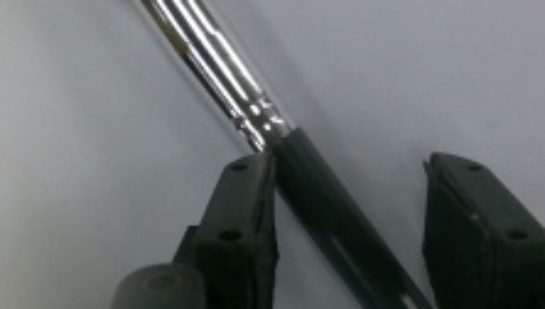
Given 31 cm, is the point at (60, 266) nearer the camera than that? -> yep
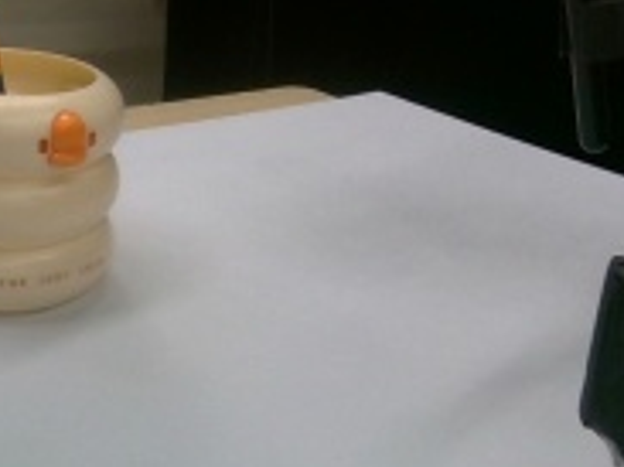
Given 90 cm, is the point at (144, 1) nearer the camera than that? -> nope
